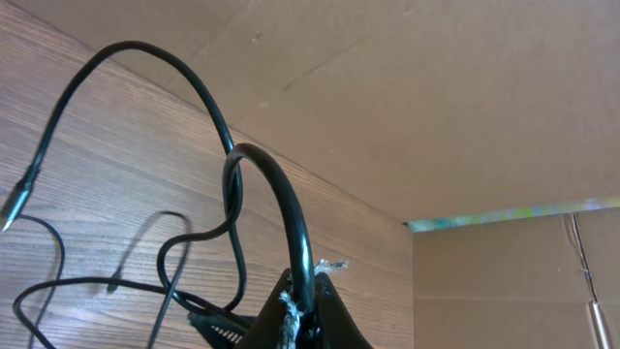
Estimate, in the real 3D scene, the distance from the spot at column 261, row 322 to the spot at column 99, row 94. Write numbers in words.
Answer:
Fifty-seven centimetres.
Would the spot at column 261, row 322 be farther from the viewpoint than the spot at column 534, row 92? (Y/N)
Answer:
N.
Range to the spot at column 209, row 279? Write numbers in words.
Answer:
Fifty-six centimetres.
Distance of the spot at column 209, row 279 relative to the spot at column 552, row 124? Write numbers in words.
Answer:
Sixty-six centimetres.
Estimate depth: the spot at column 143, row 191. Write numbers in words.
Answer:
Fifty-one centimetres.
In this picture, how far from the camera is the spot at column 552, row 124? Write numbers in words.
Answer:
Fifty-four centimetres.
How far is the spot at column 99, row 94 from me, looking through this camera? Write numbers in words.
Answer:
Fifty centimetres.
